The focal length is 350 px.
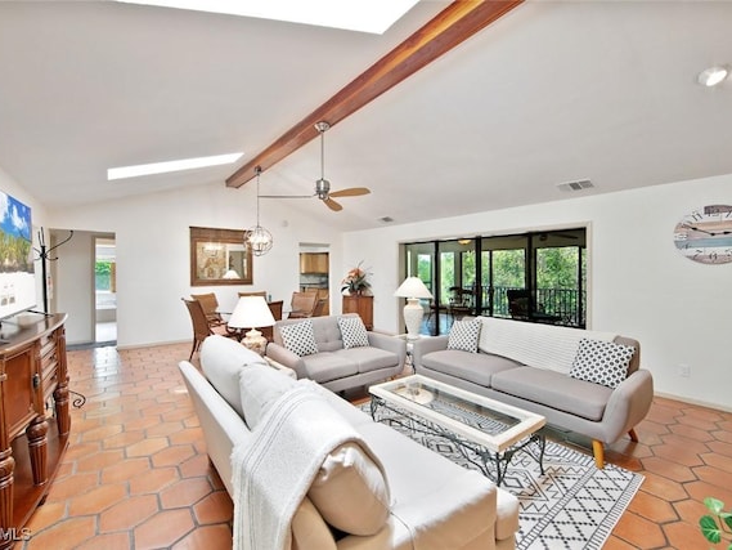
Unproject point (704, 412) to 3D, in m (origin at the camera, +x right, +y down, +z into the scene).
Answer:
(3.35, 1.37, 3.59)

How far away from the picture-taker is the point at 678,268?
387 centimetres

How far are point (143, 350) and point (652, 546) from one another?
6607 mm

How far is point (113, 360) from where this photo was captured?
520 centimetres

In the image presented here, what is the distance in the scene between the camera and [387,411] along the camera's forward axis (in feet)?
11.3

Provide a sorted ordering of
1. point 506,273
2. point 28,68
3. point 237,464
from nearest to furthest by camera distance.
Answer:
point 237,464 < point 28,68 < point 506,273

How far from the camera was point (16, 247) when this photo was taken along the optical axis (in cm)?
232

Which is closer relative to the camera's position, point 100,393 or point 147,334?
point 100,393

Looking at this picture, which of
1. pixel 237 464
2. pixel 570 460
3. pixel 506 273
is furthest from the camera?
pixel 506 273

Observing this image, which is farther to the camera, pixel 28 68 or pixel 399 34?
pixel 399 34

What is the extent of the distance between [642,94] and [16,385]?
4548mm

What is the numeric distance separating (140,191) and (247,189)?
206 centimetres

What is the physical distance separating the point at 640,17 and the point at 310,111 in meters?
2.70

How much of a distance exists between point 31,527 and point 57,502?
0.21 metres

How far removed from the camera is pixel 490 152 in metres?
4.03

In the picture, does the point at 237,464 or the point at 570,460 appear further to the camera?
the point at 570,460

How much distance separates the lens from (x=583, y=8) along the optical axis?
219 cm

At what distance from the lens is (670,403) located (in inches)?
150

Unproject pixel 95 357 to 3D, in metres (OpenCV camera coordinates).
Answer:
(-4.26, 1.29, 5.33)

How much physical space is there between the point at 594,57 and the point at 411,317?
3.19m

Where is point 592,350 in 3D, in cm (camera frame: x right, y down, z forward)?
(193, 65, 306)

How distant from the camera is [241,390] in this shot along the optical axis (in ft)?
5.50

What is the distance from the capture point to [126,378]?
4.37 m
